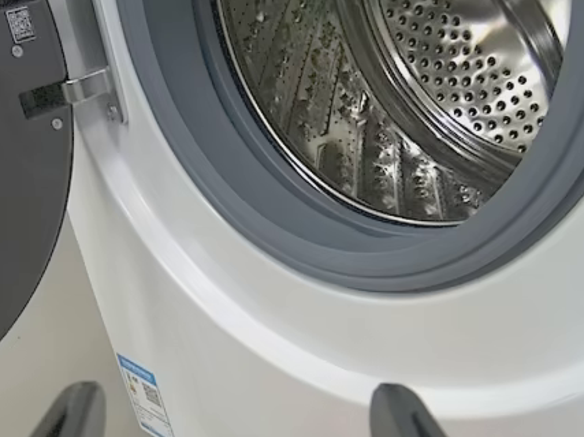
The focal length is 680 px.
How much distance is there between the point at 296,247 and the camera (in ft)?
1.563

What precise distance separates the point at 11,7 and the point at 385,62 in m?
0.368

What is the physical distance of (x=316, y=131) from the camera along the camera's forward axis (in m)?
0.660

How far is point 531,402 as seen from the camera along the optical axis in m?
0.374

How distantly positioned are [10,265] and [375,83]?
398 millimetres

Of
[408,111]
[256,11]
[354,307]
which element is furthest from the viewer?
[408,111]

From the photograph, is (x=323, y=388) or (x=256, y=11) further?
(x=256, y=11)

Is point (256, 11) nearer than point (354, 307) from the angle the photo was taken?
No

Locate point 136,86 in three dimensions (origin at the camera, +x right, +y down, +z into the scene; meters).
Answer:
(-0.118, -0.100, 0.517)

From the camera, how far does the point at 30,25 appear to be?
477 millimetres

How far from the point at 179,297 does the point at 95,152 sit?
142mm

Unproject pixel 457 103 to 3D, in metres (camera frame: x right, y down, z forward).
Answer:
(0.163, -0.111, 0.698)

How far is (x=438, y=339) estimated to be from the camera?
1.384 feet

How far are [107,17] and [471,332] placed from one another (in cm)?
34.1

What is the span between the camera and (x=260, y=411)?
0.554 m

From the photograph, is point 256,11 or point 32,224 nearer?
point 32,224

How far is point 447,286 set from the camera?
1.329ft

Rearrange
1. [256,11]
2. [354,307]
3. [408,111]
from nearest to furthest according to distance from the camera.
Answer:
[354,307], [256,11], [408,111]

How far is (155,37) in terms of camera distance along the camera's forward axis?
1.601 feet

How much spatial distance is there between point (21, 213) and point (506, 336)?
35.5 centimetres

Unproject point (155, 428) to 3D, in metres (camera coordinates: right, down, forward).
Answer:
(-0.149, 0.235, 0.717)

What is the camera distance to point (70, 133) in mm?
520

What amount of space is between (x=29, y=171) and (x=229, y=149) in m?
0.153
